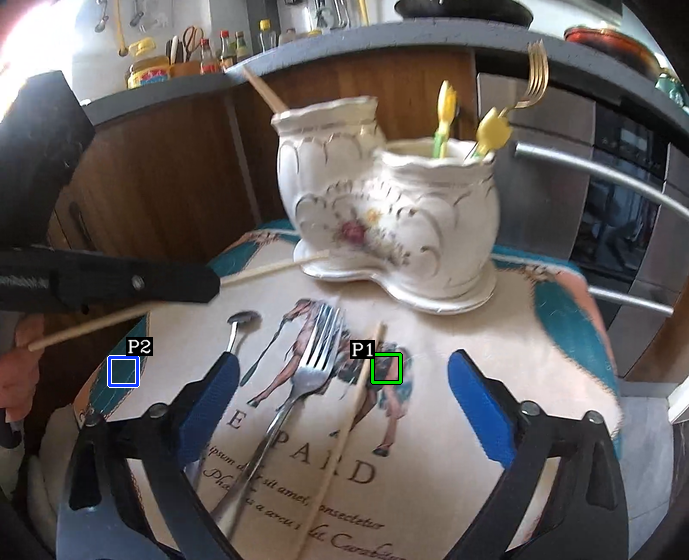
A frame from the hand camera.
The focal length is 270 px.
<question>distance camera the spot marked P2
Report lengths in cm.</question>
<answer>17.7</answer>
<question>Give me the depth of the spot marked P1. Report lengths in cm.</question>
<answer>16.6</answer>
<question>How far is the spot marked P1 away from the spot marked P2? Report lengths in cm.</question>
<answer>23.8</answer>
